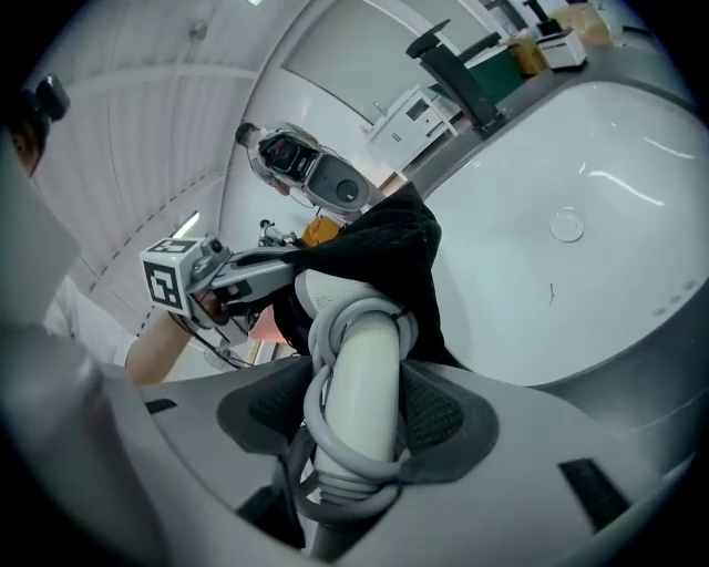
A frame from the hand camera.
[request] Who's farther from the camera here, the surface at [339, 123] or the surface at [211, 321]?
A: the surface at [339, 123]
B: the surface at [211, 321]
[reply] A
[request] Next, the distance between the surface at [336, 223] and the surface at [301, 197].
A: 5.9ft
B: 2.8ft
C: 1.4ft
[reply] B
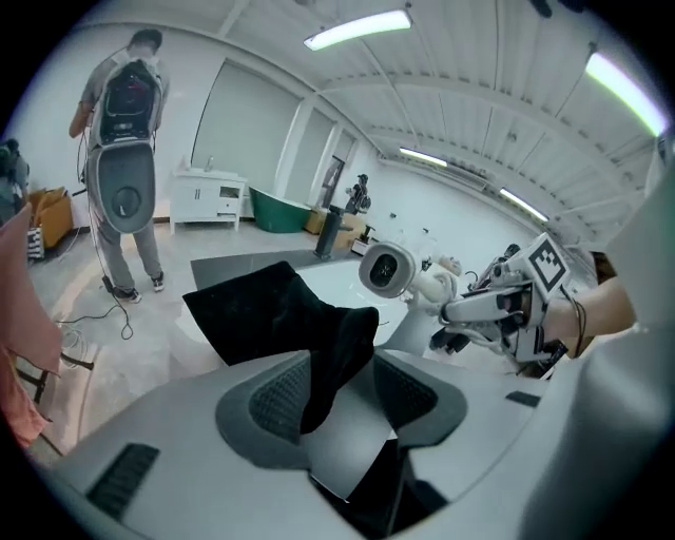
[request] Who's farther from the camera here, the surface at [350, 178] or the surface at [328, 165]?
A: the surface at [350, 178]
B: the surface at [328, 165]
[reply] A
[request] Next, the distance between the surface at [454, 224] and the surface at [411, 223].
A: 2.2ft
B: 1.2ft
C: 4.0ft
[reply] C
